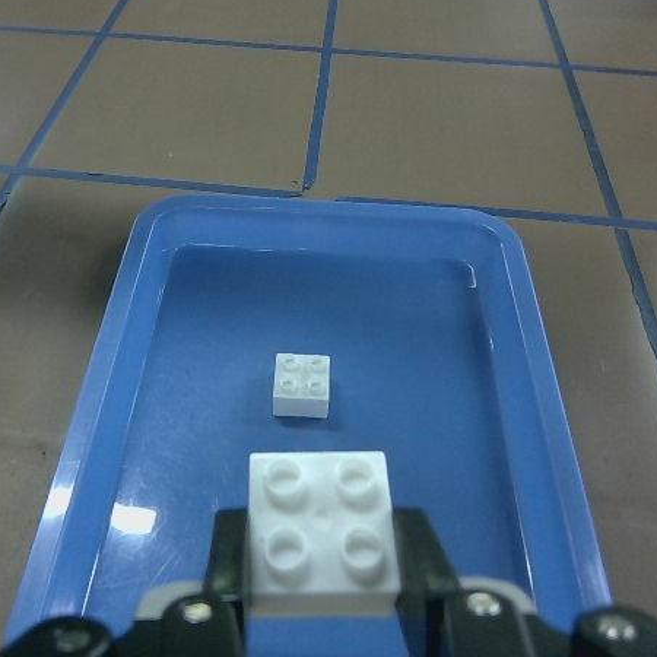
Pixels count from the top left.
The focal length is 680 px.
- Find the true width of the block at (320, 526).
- 31 mm
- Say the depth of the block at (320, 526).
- 146 mm
